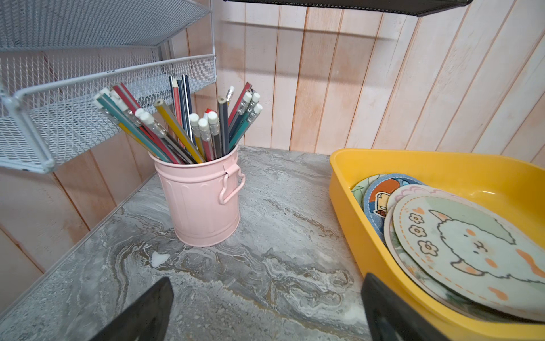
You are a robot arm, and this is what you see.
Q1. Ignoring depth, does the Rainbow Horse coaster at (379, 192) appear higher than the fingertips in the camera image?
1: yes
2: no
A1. 1

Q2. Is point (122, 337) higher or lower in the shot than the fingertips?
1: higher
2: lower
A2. 2

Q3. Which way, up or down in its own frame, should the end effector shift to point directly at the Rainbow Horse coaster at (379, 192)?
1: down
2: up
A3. 1

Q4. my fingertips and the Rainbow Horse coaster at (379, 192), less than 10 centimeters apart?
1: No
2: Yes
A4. 1

